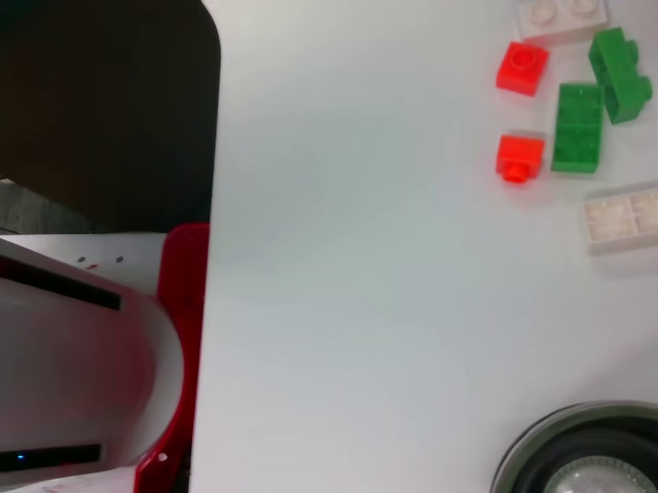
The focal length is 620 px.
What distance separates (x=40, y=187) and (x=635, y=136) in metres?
0.741

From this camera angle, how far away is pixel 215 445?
23.4 cm

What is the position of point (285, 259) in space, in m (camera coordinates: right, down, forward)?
(-0.020, 0.003, 0.248)

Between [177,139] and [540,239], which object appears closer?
[540,239]

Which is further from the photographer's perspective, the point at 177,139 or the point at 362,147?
the point at 177,139

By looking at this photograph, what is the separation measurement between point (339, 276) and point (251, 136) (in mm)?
75

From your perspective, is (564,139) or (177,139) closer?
(564,139)

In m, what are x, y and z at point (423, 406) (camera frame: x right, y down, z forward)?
(0.031, 0.055, 0.221)

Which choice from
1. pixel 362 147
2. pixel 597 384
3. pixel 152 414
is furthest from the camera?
pixel 152 414

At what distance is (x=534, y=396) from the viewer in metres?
0.213

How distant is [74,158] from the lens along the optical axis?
2.364 ft

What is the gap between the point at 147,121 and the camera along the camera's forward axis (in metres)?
0.639

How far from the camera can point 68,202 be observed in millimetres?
835

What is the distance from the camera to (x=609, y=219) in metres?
0.219

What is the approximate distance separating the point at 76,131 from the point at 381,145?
0.513m

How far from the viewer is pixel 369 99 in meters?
0.258

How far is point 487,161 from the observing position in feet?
0.784

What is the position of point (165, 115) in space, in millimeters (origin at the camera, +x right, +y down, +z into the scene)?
(-171, -136, 630)

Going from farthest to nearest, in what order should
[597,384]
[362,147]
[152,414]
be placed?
1. [152,414]
2. [362,147]
3. [597,384]

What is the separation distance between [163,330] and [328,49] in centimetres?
45.7

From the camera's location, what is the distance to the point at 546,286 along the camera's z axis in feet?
0.730

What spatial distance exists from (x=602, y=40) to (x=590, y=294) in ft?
0.306

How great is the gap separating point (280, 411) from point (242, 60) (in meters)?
0.153
